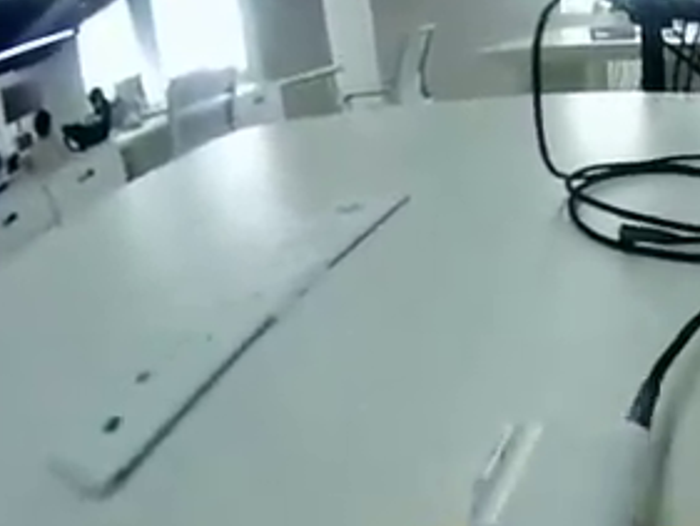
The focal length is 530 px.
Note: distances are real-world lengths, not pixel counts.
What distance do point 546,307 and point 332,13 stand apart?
446.6 cm

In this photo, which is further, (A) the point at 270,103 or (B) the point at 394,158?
(A) the point at 270,103

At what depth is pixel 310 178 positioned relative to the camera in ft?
1.674

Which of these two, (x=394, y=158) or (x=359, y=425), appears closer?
(x=359, y=425)

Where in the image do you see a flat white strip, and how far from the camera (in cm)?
(235,335), 26.1 cm

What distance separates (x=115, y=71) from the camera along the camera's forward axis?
20.295 ft

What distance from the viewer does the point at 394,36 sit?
17.749ft

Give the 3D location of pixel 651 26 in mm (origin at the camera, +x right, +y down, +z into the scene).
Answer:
(482, -425, 729)

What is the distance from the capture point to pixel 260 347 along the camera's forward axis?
0.806 ft

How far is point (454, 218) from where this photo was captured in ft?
1.088

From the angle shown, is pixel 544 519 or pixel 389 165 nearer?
pixel 544 519

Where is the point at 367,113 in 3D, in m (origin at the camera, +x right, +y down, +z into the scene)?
(0.019, -0.246, 0.855)

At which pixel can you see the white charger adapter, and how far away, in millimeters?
[556, 512], 86 millimeters

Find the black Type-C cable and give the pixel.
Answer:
(698,205)

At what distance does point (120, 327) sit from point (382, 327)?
0.181 metres

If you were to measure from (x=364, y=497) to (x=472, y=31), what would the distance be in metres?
5.462

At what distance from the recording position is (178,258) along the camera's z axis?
39.9 centimetres

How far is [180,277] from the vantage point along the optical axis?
357 millimetres

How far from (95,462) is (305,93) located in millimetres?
3792

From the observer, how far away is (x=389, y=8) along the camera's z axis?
17.464 feet
